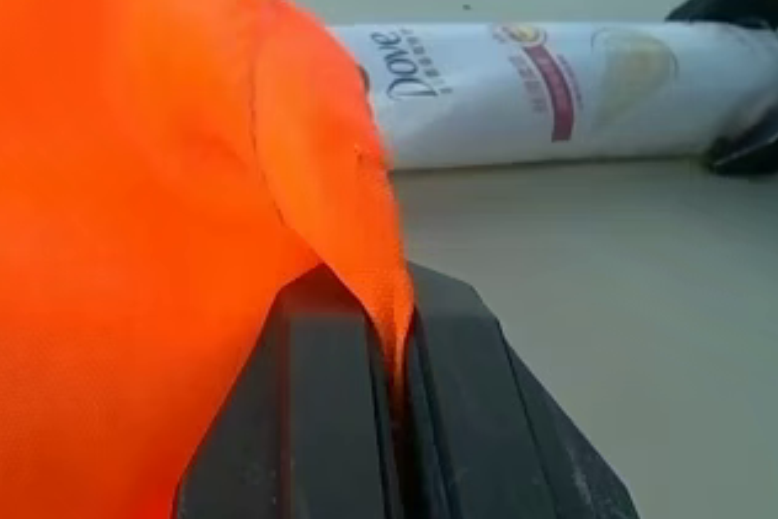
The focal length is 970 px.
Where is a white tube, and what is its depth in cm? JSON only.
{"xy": [464, 97], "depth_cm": 23.5}
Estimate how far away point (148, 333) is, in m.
0.103
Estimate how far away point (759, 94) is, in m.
0.263
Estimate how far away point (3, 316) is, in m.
0.108
